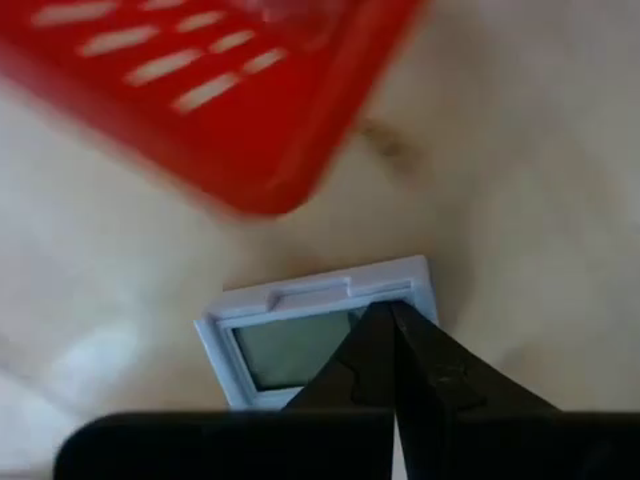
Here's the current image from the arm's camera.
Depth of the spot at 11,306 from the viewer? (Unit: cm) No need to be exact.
Maybe 12 cm.

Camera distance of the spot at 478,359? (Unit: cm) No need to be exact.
Somewhere near 7 cm.

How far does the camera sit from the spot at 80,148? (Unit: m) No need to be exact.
0.10 m or so.

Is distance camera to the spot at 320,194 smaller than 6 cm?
No.

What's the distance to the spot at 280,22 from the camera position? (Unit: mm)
Looks like 94 mm.

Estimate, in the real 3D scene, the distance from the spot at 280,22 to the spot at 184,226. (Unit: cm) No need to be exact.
Around 5 cm, point to point.

